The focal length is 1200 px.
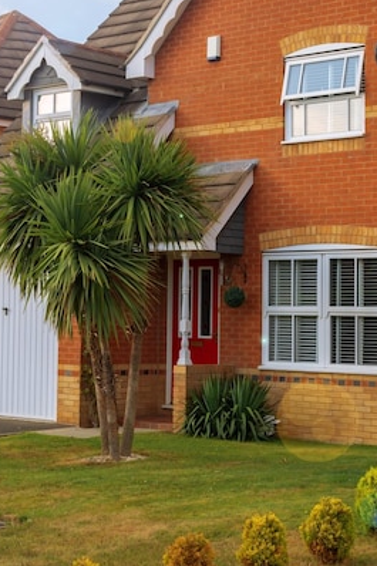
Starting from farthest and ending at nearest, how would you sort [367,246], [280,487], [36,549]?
1. [367,246]
2. [280,487]
3. [36,549]

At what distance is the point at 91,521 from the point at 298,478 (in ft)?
9.22

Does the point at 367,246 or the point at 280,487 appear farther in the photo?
the point at 367,246

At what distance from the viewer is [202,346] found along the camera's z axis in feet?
61.4

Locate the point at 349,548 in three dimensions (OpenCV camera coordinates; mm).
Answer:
(1152, 1899, 8693)

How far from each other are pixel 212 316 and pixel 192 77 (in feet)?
12.3

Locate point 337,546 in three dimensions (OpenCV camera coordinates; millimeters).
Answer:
(1064, 1876, 8637)

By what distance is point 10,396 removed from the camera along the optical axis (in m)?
19.9

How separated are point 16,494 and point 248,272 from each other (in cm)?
677

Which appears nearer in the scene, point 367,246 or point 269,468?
point 269,468

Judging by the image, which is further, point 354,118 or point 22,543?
point 354,118

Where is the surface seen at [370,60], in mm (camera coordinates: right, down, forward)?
(2508, -3063, 16356)

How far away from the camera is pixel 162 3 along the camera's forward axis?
20137 millimetres

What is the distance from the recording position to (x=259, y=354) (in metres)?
17.6

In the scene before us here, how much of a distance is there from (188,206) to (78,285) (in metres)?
1.64

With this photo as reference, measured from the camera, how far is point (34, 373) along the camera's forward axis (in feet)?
63.7

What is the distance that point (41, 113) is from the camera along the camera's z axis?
66.3 feet

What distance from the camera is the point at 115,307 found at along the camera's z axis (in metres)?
13.8

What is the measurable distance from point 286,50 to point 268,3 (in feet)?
2.80

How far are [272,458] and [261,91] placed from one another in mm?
5847

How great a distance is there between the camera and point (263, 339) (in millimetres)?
17571

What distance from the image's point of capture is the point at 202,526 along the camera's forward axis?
994 centimetres

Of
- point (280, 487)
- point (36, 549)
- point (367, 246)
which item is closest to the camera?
point (36, 549)
